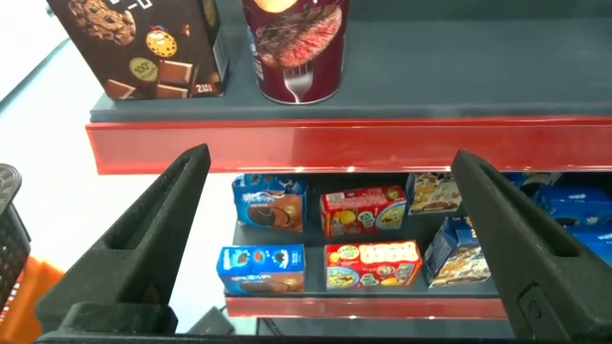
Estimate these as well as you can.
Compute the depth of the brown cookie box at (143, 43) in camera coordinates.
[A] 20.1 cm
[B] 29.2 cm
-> [A]
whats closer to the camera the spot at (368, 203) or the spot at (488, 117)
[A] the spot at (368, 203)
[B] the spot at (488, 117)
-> [B]
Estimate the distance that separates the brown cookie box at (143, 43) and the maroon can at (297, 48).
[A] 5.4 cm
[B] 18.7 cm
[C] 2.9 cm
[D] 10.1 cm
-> [D]
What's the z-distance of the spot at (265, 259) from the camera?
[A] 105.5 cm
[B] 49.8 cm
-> [B]
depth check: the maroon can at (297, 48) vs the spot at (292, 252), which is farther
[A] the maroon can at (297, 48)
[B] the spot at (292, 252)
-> [B]
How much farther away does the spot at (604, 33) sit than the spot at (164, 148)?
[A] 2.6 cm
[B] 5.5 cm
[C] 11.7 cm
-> [B]
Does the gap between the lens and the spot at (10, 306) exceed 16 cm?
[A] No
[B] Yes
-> [B]
